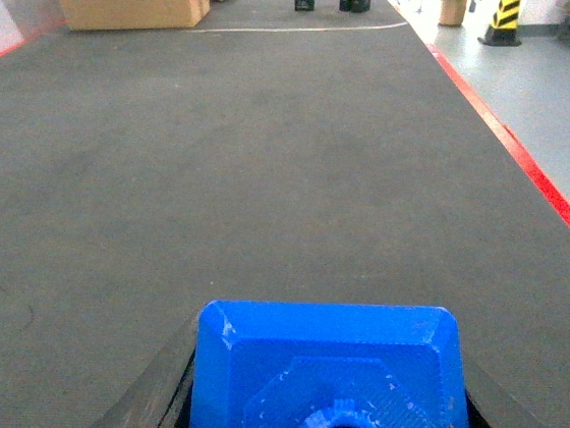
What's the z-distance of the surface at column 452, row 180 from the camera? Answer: 622 millimetres
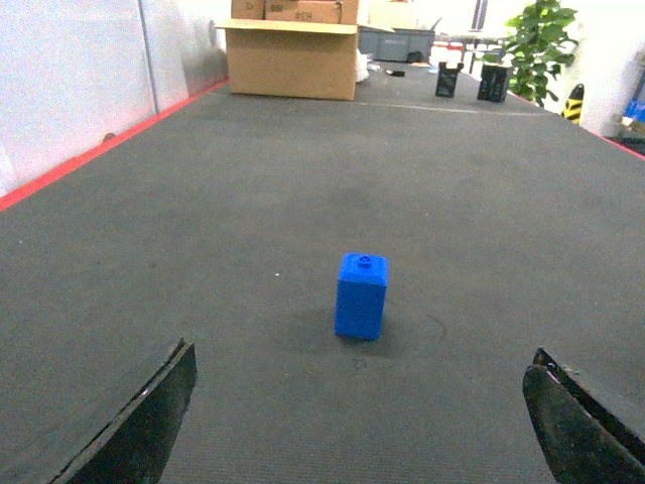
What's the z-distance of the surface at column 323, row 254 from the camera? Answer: 531 millimetres
